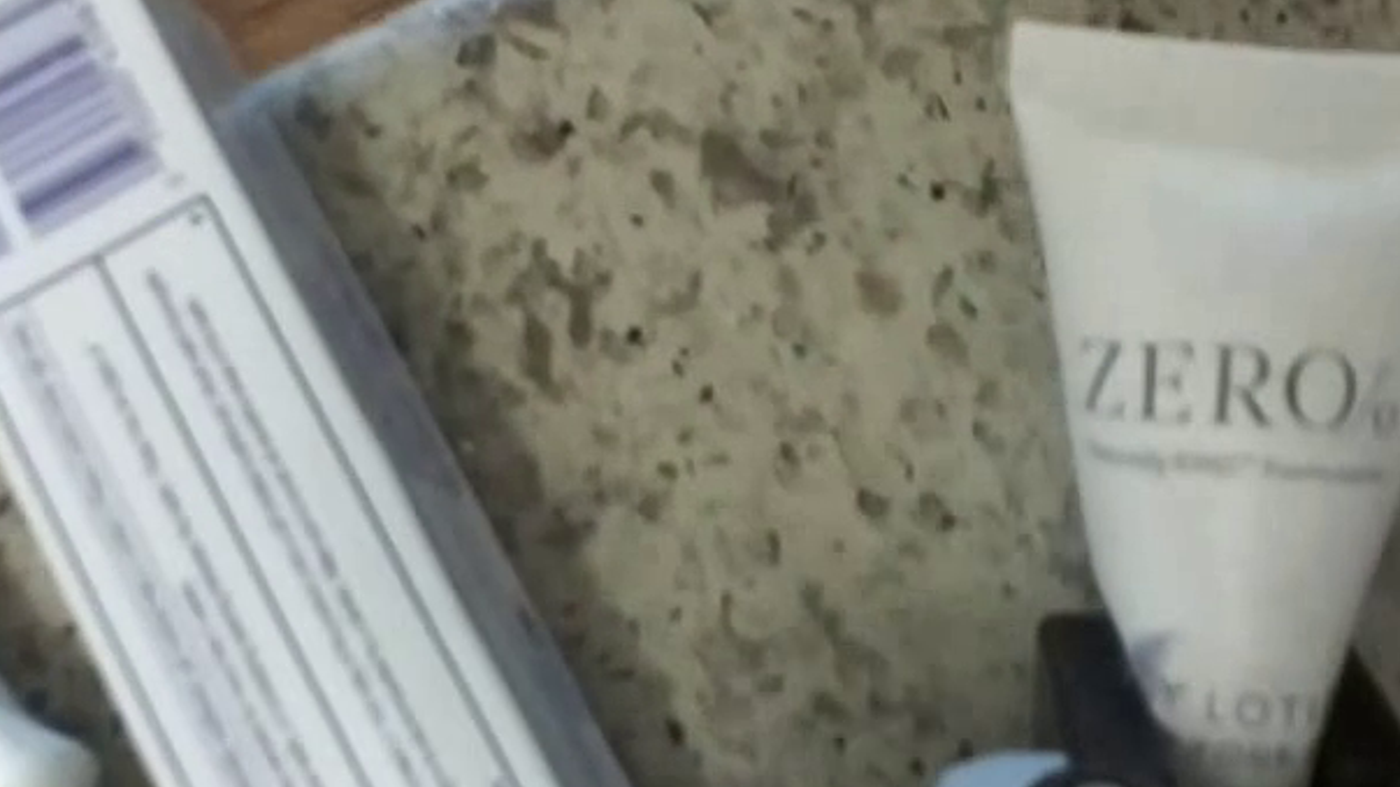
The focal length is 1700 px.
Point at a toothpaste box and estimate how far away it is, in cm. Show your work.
Pixel: (340, 681)
Edge pixels: (60, 588), (422, 402)
Size in the image = √((422 - 60)² + (588 - 402)²) = 407 px
Actual size ≈ 4.1 cm
Distance from the camera = focal length × actual size / size in the image = 1700 × 4.1 / 407 = 17.1 cm
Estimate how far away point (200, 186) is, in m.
0.175
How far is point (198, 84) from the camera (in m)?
0.184
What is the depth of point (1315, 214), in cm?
13.5
